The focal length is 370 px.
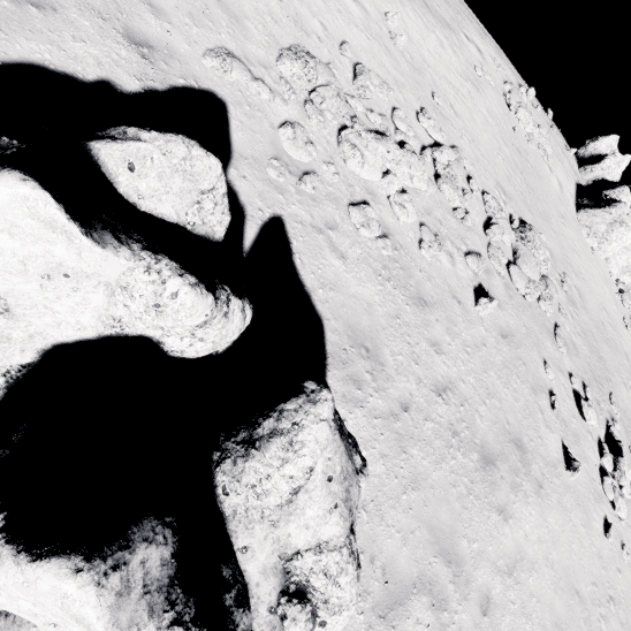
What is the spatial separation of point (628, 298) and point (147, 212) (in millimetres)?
28082

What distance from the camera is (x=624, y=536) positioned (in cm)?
1305

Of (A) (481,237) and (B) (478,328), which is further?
(A) (481,237)

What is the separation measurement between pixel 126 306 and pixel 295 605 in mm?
2903

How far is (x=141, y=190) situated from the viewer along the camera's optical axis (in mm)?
3467

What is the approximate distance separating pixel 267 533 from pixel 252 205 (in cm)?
541

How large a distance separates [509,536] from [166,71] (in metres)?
12.2

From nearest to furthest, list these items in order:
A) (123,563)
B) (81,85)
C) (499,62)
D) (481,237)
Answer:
(123,563) < (81,85) < (481,237) < (499,62)

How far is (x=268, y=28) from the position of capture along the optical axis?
29.9 feet

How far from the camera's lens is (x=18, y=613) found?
239cm

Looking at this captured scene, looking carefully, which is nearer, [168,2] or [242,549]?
[242,549]

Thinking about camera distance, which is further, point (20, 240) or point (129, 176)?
point (129, 176)

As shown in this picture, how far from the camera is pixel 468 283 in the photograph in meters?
11.1

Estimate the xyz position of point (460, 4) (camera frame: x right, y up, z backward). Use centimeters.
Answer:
(844, 1815, -2075)

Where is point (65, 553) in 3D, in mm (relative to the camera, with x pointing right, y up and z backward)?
(-1337, -1272, -2055)

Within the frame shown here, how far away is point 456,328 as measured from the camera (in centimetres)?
990

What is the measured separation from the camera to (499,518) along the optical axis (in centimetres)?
852

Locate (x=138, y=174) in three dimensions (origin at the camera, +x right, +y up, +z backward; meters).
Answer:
(-1.62, 1.31, -3.43)

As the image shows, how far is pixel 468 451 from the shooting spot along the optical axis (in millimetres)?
8537

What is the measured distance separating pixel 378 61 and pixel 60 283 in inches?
516

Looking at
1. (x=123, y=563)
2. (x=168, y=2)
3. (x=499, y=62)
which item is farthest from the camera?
(x=499, y=62)

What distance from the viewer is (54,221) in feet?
8.21

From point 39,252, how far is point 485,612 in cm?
945
